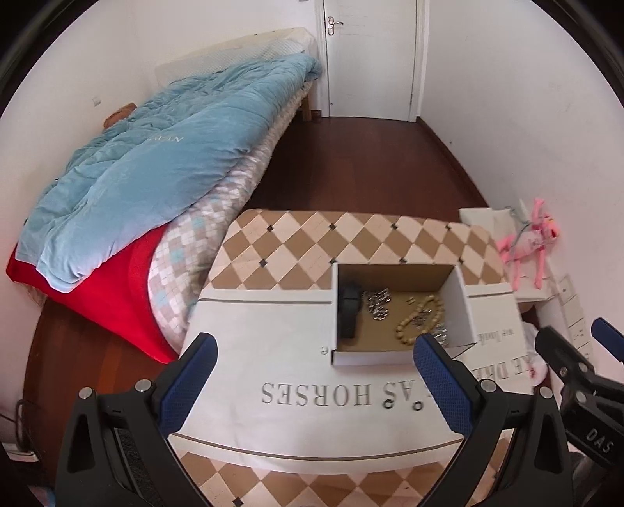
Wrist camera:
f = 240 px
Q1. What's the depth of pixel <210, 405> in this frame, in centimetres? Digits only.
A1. 27.3

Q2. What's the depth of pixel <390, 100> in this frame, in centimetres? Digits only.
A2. 182.9

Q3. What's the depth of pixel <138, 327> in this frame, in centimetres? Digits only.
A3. 42.8

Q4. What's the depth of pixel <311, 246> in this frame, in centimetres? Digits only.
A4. 43.5

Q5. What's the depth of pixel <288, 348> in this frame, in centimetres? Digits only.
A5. 32.5

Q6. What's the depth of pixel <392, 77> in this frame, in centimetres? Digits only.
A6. 162.2

